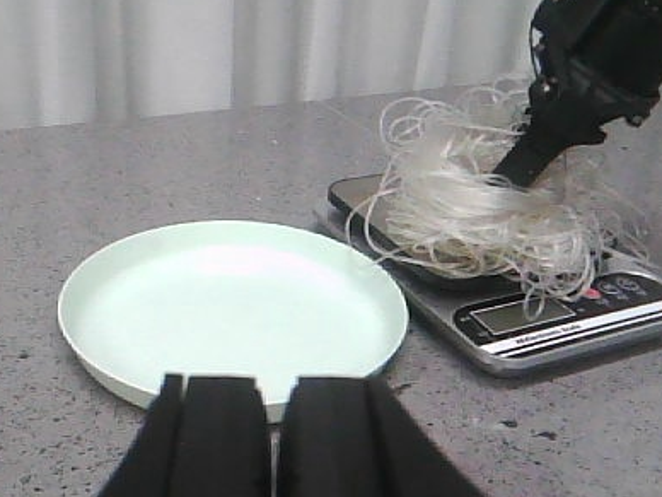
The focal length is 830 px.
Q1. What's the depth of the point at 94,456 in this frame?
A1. 0.357m

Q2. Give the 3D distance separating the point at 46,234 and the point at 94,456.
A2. 0.225m

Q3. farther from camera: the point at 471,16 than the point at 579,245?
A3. Yes

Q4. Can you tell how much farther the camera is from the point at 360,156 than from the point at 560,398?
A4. 0.293m

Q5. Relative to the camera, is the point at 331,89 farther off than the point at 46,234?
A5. Yes

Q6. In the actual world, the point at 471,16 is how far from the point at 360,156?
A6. 0.307m

